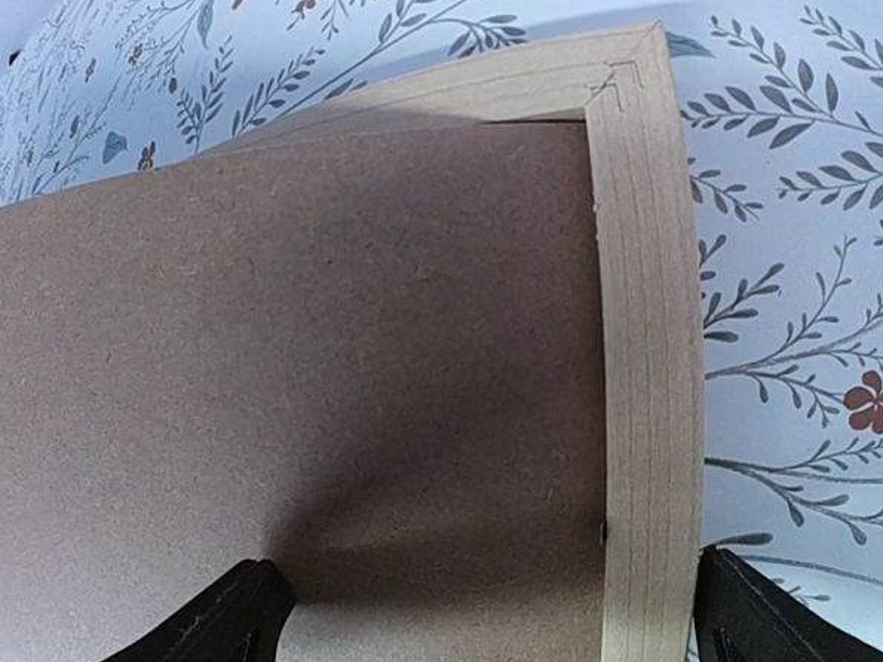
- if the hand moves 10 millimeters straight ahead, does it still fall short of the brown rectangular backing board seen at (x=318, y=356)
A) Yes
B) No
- A
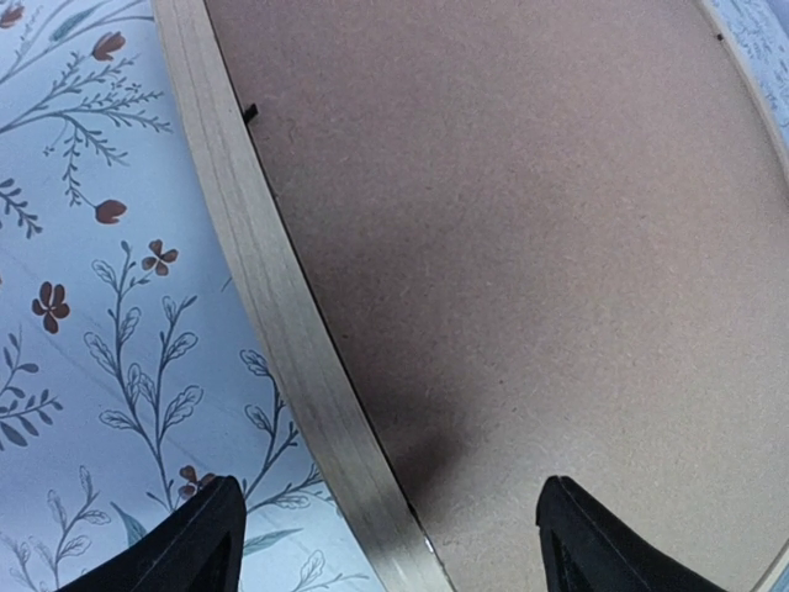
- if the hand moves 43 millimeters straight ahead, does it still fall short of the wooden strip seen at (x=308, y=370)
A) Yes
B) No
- B
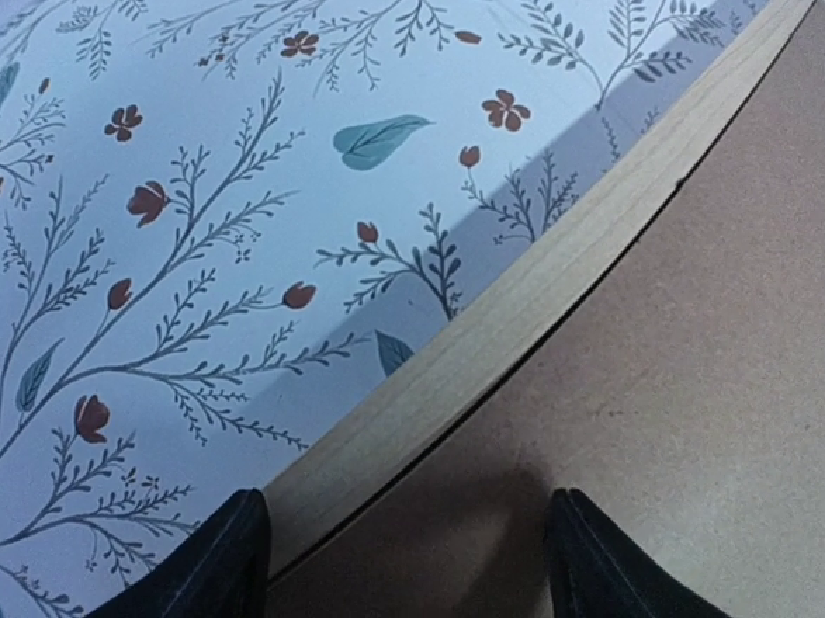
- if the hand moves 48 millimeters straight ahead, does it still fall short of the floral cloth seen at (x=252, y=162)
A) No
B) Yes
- B
